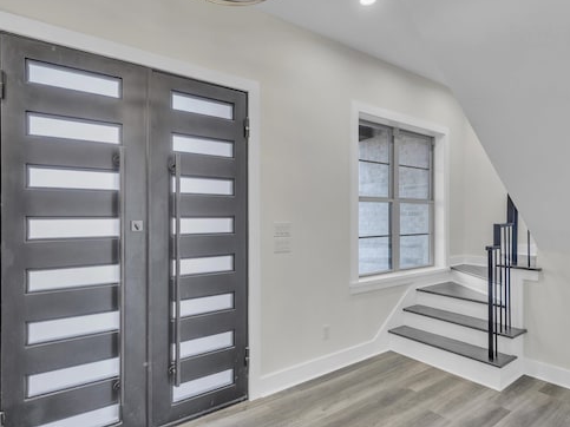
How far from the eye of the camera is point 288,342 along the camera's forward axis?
2.84 m

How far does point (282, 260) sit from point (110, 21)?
1875 mm

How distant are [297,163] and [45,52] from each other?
1714 mm

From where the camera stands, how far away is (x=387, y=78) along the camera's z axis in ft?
11.8

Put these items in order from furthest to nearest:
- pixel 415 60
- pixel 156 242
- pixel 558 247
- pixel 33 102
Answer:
pixel 415 60 > pixel 558 247 > pixel 156 242 > pixel 33 102

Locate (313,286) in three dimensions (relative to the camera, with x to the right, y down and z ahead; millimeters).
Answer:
(232, 588, 3009)

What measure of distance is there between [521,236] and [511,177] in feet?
7.37

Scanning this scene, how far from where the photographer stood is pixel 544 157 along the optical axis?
7.36 ft

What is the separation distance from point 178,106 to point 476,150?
3703mm

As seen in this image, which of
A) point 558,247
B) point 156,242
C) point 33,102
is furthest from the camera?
point 558,247

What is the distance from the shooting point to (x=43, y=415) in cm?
192

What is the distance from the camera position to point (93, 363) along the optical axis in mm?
2061

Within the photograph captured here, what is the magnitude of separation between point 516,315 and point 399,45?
2524mm

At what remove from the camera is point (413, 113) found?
3855mm

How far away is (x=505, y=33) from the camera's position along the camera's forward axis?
1.79 metres

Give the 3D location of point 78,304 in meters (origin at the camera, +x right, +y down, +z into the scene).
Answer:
(-1.10, 0.49, 2.00)

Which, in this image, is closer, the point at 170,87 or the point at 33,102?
the point at 33,102

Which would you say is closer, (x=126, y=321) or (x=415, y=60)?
(x=126, y=321)

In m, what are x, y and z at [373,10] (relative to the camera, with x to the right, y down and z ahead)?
(0.65, -1.49, 2.67)

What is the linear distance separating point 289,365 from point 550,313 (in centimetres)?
211

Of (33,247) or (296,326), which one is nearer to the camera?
(33,247)

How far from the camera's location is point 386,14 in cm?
273

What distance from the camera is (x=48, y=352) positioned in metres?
1.93
